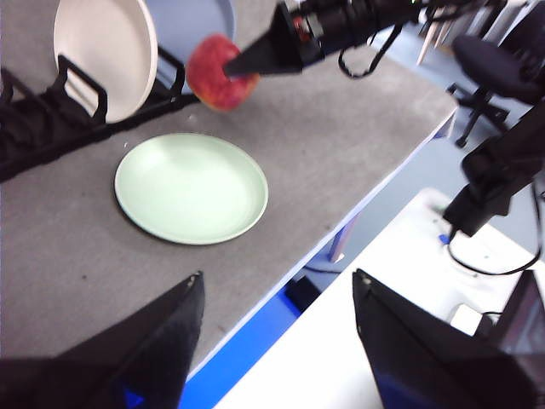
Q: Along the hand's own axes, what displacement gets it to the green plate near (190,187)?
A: left by 12cm, down by 9cm, forward by 41cm
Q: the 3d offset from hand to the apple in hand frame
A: left by 7cm, up by 3cm, forward by 39cm
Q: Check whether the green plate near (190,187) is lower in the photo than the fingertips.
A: nope
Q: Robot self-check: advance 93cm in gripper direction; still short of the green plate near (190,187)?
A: nope
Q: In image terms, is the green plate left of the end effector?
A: yep
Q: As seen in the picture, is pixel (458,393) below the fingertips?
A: yep
